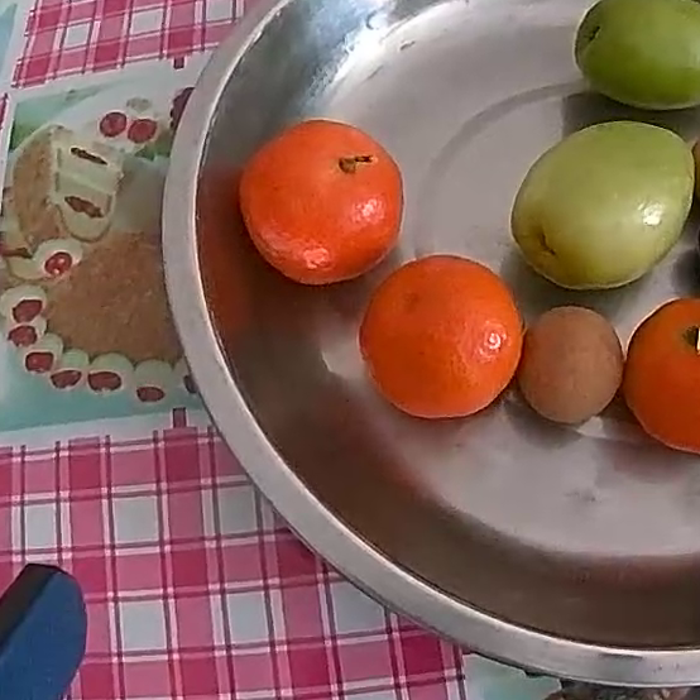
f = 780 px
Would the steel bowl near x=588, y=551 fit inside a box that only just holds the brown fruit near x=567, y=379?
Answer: No
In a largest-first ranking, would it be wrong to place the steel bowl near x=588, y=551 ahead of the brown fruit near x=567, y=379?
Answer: No
